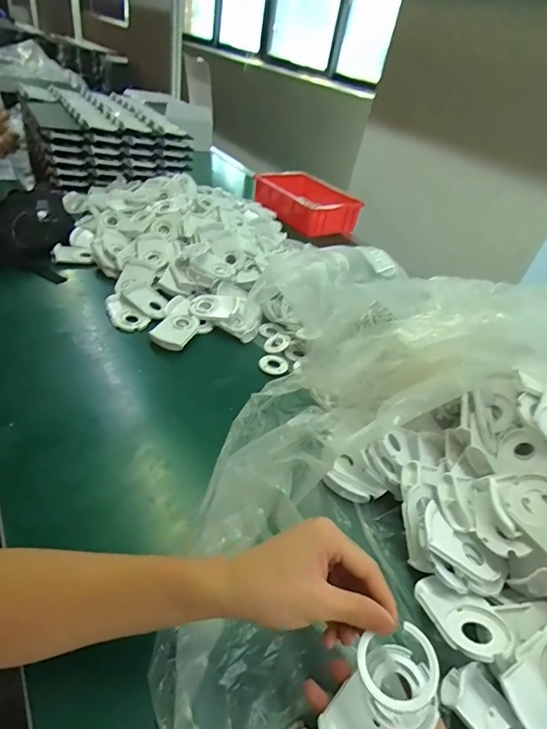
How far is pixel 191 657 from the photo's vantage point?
12.40 inches

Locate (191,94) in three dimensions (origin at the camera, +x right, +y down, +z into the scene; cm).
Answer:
(-34.7, -114.6, 171.8)

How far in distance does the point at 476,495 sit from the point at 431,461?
0.063 meters

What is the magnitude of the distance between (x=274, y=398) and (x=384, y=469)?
172 millimetres

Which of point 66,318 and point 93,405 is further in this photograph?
point 66,318

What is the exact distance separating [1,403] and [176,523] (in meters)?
0.293

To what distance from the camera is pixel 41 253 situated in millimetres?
787

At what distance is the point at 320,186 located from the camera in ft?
4.580

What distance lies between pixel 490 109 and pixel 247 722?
7.801 ft

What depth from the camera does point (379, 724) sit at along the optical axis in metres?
0.275

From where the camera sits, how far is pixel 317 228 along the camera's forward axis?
1.145m

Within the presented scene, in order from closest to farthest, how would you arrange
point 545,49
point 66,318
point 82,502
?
point 82,502 → point 66,318 → point 545,49

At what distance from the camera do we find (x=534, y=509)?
1.263 feet

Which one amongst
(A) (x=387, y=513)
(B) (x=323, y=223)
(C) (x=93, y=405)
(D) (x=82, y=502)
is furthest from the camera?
(B) (x=323, y=223)

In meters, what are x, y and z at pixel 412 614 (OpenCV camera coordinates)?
(0.133, 0.239, 0.386)

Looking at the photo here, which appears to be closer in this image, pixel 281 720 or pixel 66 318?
pixel 281 720

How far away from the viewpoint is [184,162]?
118.2 centimetres

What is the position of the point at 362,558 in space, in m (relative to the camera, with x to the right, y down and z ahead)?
(0.065, 0.140, 0.293)

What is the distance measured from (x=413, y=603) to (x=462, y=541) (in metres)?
0.080

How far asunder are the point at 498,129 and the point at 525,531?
2199mm

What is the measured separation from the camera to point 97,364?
0.586 metres

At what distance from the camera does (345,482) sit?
0.469 metres

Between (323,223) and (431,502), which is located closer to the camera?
(431,502)
